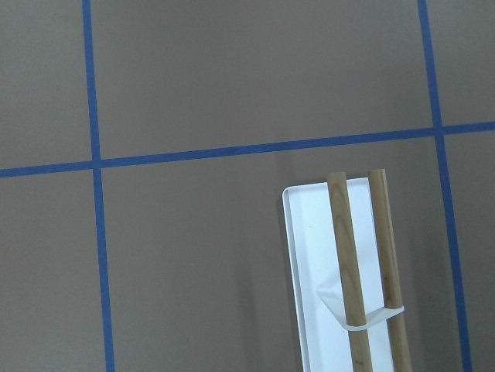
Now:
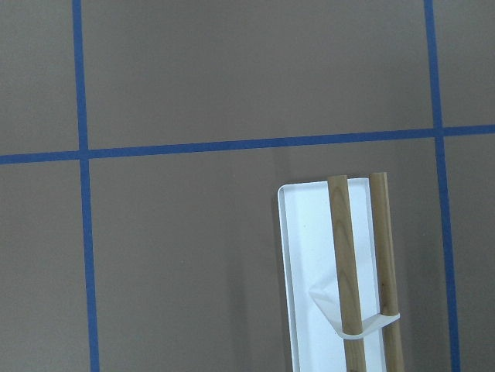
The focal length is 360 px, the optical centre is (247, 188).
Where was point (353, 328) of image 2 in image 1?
[356, 319]
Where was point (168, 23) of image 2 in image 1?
[174, 37]
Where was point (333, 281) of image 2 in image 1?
[338, 278]
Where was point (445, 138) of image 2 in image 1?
[445, 136]
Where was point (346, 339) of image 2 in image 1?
[350, 331]
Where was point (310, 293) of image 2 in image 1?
[317, 292]
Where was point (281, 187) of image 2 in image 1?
[286, 189]
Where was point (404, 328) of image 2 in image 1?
[412, 325]
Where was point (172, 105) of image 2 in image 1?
[179, 114]
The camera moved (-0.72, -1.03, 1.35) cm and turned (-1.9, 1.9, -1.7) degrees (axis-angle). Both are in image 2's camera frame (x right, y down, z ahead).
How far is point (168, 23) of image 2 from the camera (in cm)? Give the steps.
Match in image 1: (174, 37)
Lens distortion: small
Without the rotation = (174, 37) rotated by (1.9, -1.9, 1.7) degrees = (165, 19)
Parallax in y = 19 - 23 = -4 px, too small to triangulate
Depth ≈ 41.1 cm
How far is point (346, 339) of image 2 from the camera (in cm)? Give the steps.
Match in image 1: (350, 331)
Lens distortion: small
Without the rotation = (350, 331) rotated by (1.9, -1.9, 1.7) degrees = (332, 319)
Parallax in y = 319 - 339 = -20 px
Pixels from centre = 319 - 188 = 131 px
Depth = (focal length × move down - pixels from centre × move ahead) / parallax = (360 × (-1.03) - 131 × 1.35) / (-20) = (-370.8 - 176.85) / (-20) = -547.65 / (-20) = 27.4 cm
